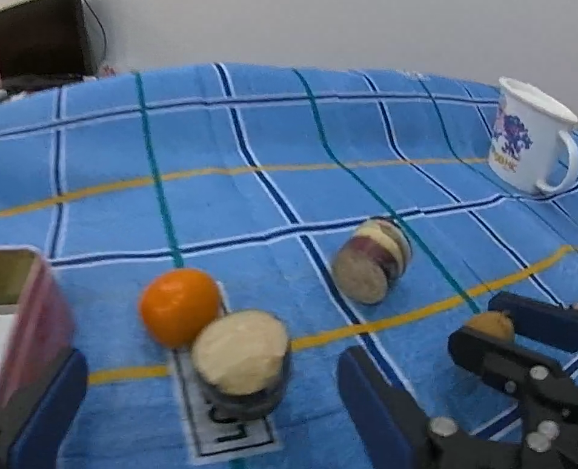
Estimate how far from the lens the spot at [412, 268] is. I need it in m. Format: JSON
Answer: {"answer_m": 0.223}
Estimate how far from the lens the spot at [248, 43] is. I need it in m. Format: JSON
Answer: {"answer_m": 1.273}
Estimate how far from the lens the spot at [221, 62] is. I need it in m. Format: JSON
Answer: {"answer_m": 1.347}
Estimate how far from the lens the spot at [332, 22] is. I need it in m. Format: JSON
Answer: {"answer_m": 1.145}
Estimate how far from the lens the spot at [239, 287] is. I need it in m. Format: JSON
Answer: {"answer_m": 0.198}
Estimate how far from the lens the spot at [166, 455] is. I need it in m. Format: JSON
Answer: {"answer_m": 0.121}
